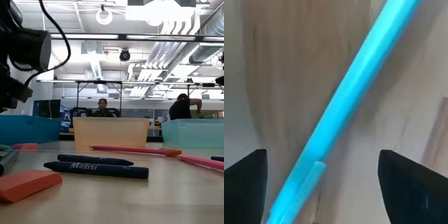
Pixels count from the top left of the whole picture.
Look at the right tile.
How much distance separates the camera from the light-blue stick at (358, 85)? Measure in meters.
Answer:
The depth is 0.102 meters.
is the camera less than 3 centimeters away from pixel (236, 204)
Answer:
No
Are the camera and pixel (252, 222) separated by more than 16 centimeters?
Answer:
No
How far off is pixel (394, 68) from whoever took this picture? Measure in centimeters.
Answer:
The depth is 10.6 centimeters.
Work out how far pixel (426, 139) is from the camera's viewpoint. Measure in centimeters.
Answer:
I'd say 12.3 centimeters.
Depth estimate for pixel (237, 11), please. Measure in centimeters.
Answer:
9.0 centimeters.
